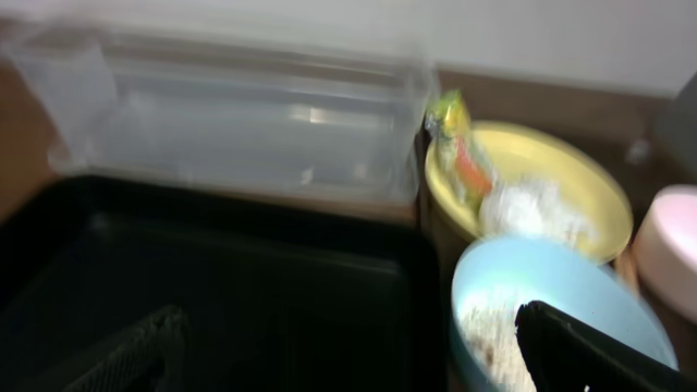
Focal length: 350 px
Q1. By how much does the camera's distance to the spot at x=181, y=130 exceed its distance to the blue bowl at x=545, y=288?
a: 1.6 inches
b: 2.3 inches
A1. a

Q2. Compare the depth of the spot at x=151, y=367 and the spot at x=61, y=294; which is closer to the camera?
a: the spot at x=151, y=367
b: the spot at x=61, y=294
A2. a

Q3. Does the spot at x=479, y=341 lie beyond 20 inches of the camera?
a: No
b: Yes
A3. a

Q4. What distance is the spot at x=668, y=280 from the camera at?
a: 4.8 inches
b: 10.2 inches
c: 1.1 inches
d: 2.3 inches
A4. b

Q5. The spot at x=196, y=240 and the spot at x=276, y=152: which one is nearer to the camera?
a: the spot at x=276, y=152
b: the spot at x=196, y=240
A5. b

